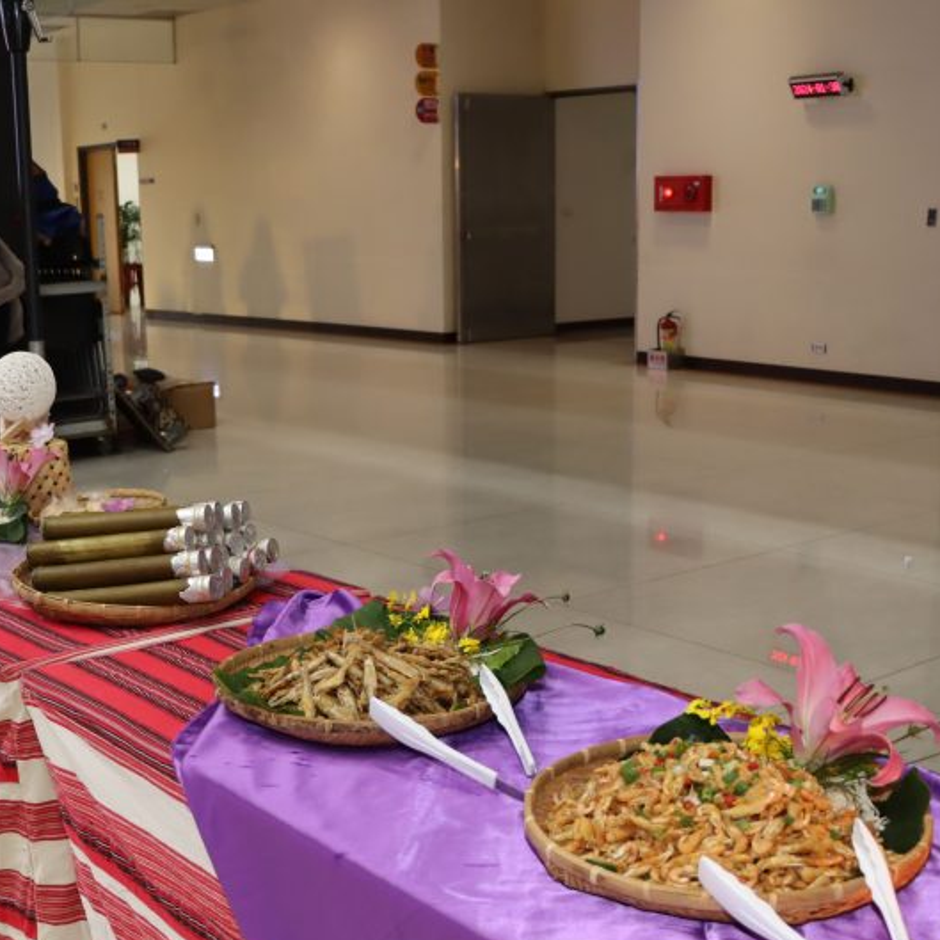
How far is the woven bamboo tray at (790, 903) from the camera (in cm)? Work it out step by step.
Edge pixels: (523, 804), (928, 861)
Actual size ~ 38.2 cm
Size in the image = sqrt((928 - 523)**2 + (861 - 804)**2) = 409 px
Focal length ~ 1440 px
Distance from the camera = focal length * actual size / size in the image = 1440 * 38.2 / 409 = 134.5 cm
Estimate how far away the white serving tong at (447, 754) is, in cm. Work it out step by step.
Edge pixels: (368, 705), (520, 801)
Actual size ~ 21.3 cm
Size in the image = sqrt((520 - 368)**2 + (801 - 705)**2) = 180 px
Distance from the camera = focal length * actual size / size in the image = 1440 * 21.3 / 180 = 170.4 cm
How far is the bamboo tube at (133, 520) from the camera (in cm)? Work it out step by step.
Edge pixels: (40, 526), (226, 514)
Actual size ~ 32.2 cm
Size in the image = sqrt((226 - 40)**2 + (526 - 514)**2) = 186 px
Distance from the camera = focal length * actual size / size in the image = 1440 * 32.2 / 186 = 249.3 cm
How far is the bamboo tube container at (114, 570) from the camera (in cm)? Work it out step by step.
Edge pixels: (31, 581), (223, 560)
Actual size ~ 33.0 cm
Size in the image = sqrt((223 - 31)**2 + (581 - 560)**2) = 193 px
Distance from the camera = focal length * actual size / size in the image = 1440 * 33.0 / 193 = 246.2 cm
